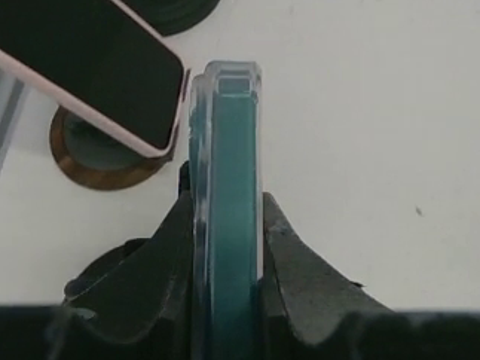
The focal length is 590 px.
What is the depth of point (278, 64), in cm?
44.1
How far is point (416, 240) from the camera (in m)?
0.373
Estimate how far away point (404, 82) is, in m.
0.425
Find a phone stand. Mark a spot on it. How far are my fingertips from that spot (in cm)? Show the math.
Where the fingertips would meet: at (228, 204), depth: about 14.9 cm
Phone stand: at (91, 158), depth: about 40.5 cm
Forward = object depth - fingertip depth = 40.5 - 14.9 = 25.6 cm
Right of the fingertips: about -9.8 cm
Down from the fingertips: about -0.2 cm
Total distance = sqrt(forward^2 + right^2 + down^2) = sqrt(25.6^2 + (-9.8)^2 + (-0.2)^2) = 27.4 cm
